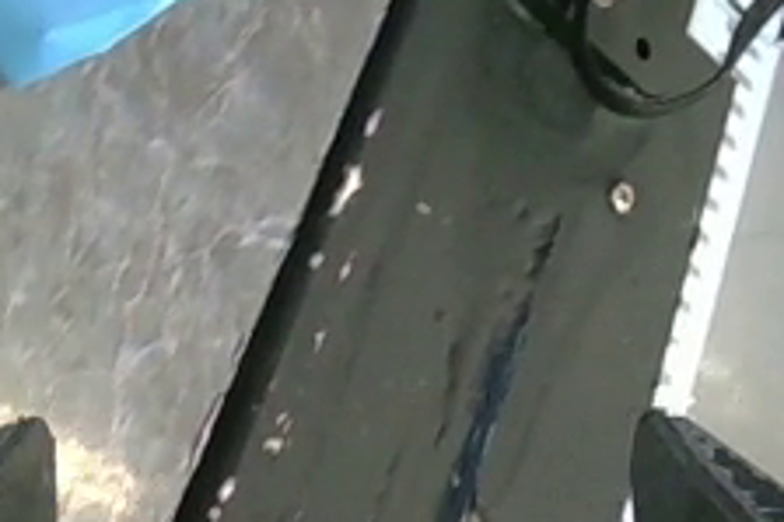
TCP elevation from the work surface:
11.5 cm
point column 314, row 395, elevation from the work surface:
0.0 cm
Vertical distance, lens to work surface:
23.2 cm
